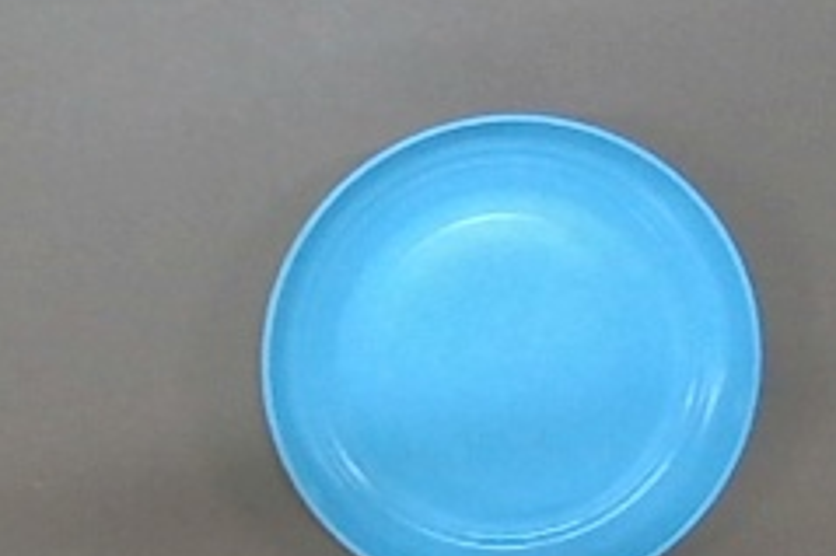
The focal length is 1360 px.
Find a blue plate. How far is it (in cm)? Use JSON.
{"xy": [512, 354], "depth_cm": 55.6}
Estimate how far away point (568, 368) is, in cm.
55.6
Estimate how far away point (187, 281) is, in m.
0.558
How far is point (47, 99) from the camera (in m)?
0.549
